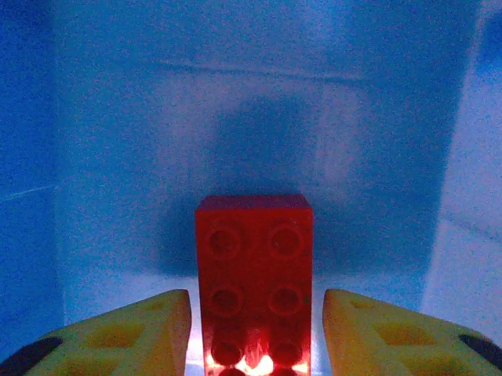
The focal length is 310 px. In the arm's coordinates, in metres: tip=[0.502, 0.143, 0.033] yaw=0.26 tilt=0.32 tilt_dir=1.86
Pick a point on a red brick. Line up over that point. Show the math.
Red brick: pixel (253, 274)
Spot straight below the gripper: (256, 305)
Gap right in the image ≈ -0.001 m
Gap up in the image ≈ 0.014 m
Image right, in the arm's axes = (cos(yaw), sin(yaw)) = (cos(0.26), sin(0.26)) = (0.966, 0.257)
Image up, in the arm's axes = (-sin(yaw), cos(yaw)) = (-0.257, 0.966)
Move = gap right * image right + gap up * image up = -0.001 * (0.966, 0.257) + 0.014 * (-0.257, 0.966) = (-0.005, 0.013) m
Target = tip + move = (0.502, 0.143) + (-0.005, 0.013) = (0.497, 0.156) m
Length of the move = sqrt((-0.005)^2 + 0.013^2) = 0.014 m
Lined up to begin with (within 0.02 m)? 0.014 < 0.02, so yes
